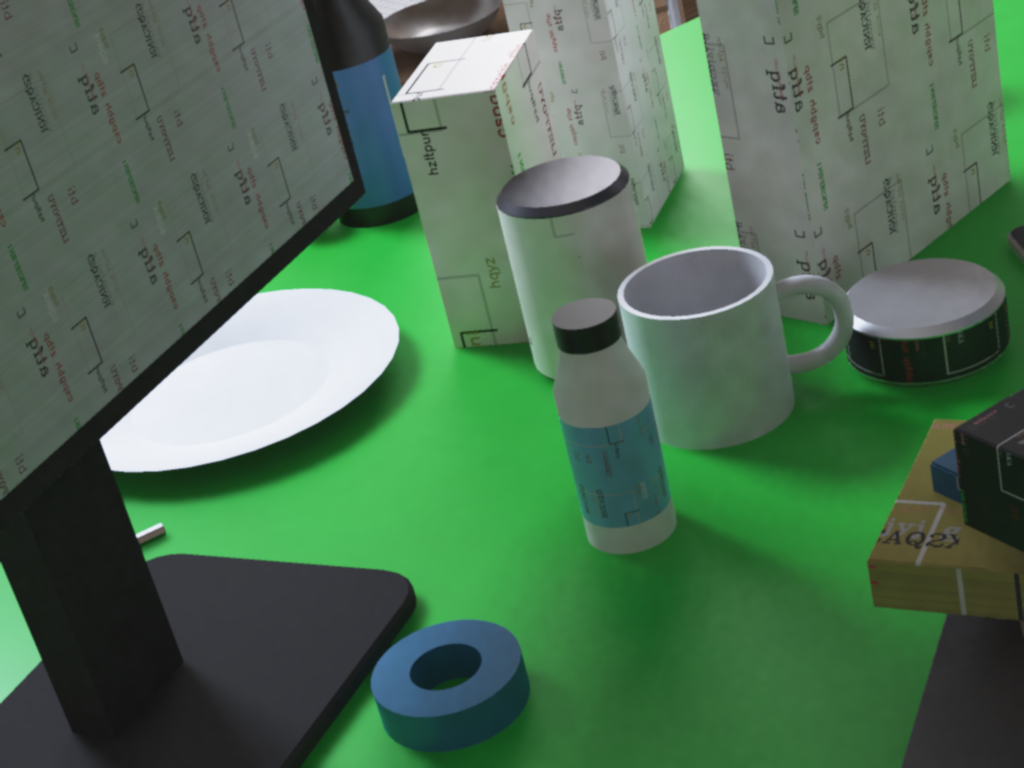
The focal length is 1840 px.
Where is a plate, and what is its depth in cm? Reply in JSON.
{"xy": [258, 380], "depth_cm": 111.1}
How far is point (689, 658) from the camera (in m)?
0.79
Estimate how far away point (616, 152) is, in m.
1.17
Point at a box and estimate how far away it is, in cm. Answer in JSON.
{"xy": [465, 165], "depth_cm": 103.4}
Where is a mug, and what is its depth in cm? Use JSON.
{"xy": [723, 350], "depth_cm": 90.8}
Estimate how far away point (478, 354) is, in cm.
108.6
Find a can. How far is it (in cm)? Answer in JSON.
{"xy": [568, 241], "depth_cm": 97.6}
